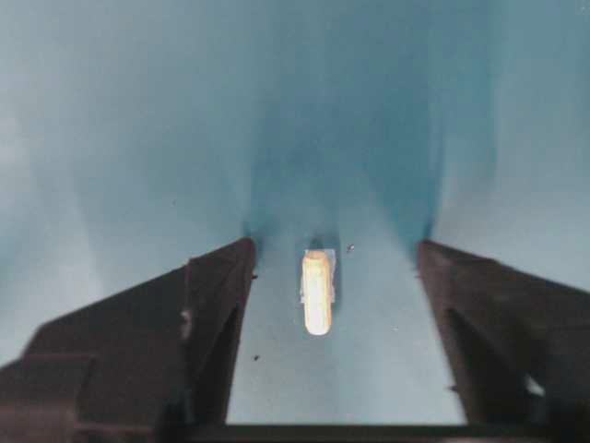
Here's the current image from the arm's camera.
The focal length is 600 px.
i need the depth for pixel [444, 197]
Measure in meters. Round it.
0.16 meters
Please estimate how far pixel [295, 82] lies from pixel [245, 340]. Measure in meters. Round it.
0.07 meters
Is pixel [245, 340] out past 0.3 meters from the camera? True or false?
false
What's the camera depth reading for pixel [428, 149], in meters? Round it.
0.16 meters
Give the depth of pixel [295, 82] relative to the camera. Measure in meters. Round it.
0.15 meters
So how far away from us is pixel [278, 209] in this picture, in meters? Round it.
0.16 meters
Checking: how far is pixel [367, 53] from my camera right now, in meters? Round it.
0.15 meters
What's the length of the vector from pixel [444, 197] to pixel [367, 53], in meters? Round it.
0.04 meters
